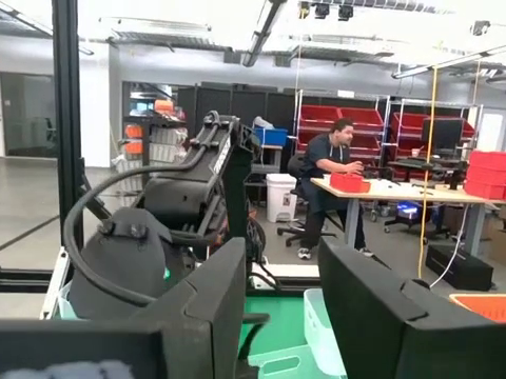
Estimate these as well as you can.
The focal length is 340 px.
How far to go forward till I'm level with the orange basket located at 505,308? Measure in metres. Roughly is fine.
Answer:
I'd say 0.19 metres.
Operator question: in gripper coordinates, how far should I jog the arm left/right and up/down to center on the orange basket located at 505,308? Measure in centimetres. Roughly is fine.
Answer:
Move the gripper 25 centimetres right and 18 centimetres down.
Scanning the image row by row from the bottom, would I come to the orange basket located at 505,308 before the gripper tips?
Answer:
Yes.
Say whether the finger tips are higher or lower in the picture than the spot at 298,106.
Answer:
The finger tips are lower in the picture.
